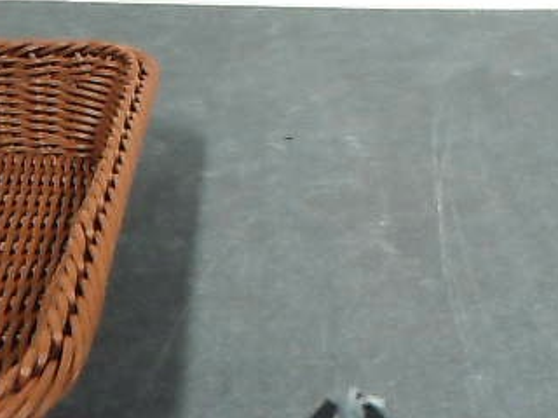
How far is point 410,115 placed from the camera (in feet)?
1.751

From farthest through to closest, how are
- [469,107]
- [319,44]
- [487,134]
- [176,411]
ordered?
[319,44]
[469,107]
[487,134]
[176,411]

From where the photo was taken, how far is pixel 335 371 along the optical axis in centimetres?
31.0

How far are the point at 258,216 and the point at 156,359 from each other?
4.71 inches

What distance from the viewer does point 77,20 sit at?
68.1cm

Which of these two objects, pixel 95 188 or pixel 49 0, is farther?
pixel 49 0

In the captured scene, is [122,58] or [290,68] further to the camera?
[290,68]

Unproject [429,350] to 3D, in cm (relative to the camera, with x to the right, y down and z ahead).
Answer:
(6.3, 5.9, 32.1)

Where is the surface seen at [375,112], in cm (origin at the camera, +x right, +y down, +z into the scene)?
(6.6, -6.6, 53.5)

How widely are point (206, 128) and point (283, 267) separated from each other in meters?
0.159

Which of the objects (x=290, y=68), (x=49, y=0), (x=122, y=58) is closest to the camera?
(x=122, y=58)

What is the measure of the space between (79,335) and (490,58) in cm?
49.9

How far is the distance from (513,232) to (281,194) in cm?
12.7

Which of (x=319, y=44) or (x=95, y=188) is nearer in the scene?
(x=95, y=188)

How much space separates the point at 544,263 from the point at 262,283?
0.140 meters

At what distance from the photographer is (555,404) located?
0.962 feet

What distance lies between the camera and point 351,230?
0.403 meters

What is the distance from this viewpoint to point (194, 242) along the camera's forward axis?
0.390 metres

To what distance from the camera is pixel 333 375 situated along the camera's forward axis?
30.8 centimetres

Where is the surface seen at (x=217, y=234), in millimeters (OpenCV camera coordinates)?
(-31, 13, 397)

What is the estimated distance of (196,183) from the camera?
44.2 centimetres

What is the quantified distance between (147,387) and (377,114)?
0.290 metres

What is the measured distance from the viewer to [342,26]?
2.288 feet
